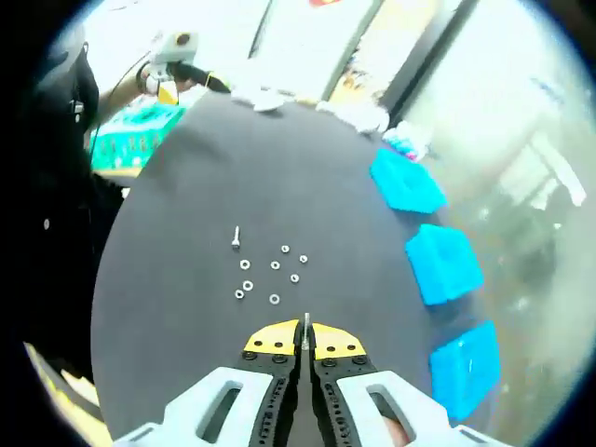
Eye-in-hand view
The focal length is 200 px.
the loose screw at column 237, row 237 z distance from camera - 0.200 m
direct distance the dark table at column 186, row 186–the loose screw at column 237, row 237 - 0.105 m
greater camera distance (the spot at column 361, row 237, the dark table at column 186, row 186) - the spot at column 361, row 237
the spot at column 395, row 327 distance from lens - 0.208 m
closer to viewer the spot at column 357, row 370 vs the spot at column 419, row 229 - the spot at column 357, row 370
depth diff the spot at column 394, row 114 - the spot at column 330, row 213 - 0.390 m
